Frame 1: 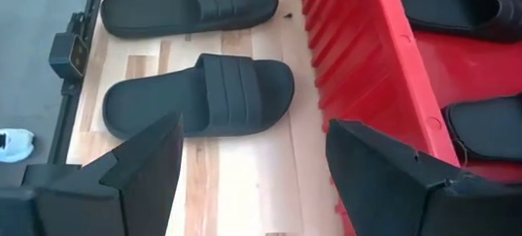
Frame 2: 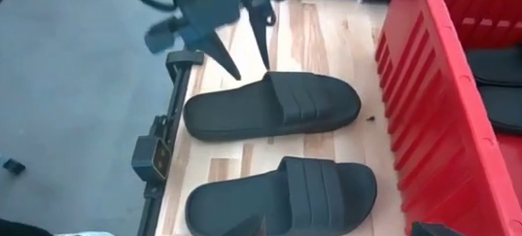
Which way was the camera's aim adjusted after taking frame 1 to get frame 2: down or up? Up.
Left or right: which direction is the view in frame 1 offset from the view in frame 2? Right.
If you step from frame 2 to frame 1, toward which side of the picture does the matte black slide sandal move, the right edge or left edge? Left edge.
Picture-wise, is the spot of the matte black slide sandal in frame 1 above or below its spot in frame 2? Above.
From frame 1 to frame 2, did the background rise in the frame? No.
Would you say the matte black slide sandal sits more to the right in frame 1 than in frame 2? No.
